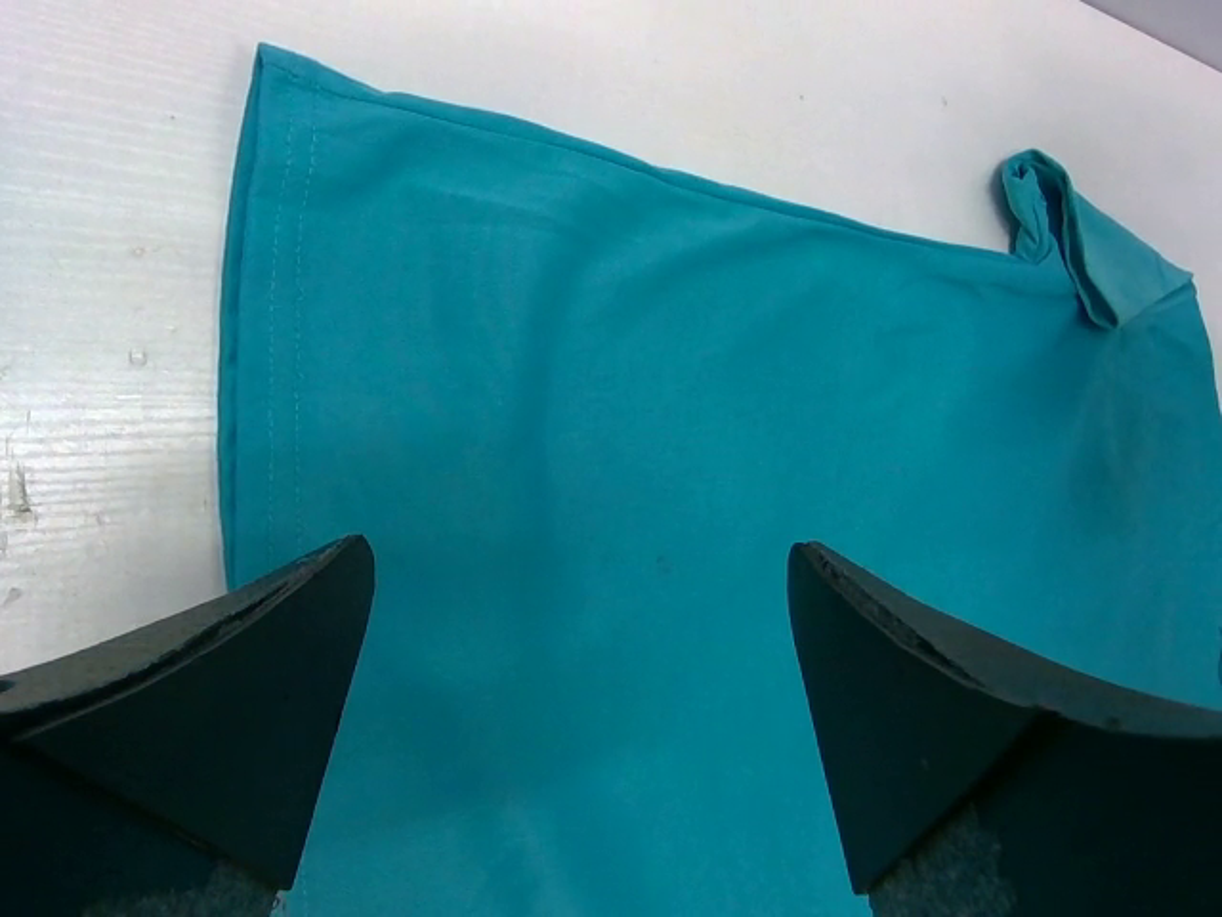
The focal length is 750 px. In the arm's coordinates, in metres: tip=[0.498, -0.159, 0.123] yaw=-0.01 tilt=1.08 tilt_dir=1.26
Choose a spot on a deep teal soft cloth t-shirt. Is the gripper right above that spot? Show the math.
Deep teal soft cloth t-shirt: at (587, 377)
Spot straight below the gripper: (436, 552)
Error right in the picture ≈ 0.051 m
Error up in the picture ≈ 0.062 m
Picture right, in the arm's axes = (cos(yaw), sin(yaw)) = (cos(-0.01), sin(-0.01)) = (1.000, -0.010)
Picture up, in the arm's axes = (-sin(yaw), cos(yaw)) = (0.010, 1.000)
Move = error right × picture right + error up × picture up = 0.051 × (1.000, -0.010) + 0.062 × (0.010, 1.000) = (0.052, 0.061) m
Goal = tip + move = (0.498, -0.159) + (0.052, 0.061) = (0.550, -0.098) m
Length of the move = √(0.052² + 0.061²) = 0.080 m
Lined up (within 0.02 m)? 0.080 ≥ 0.02, so no
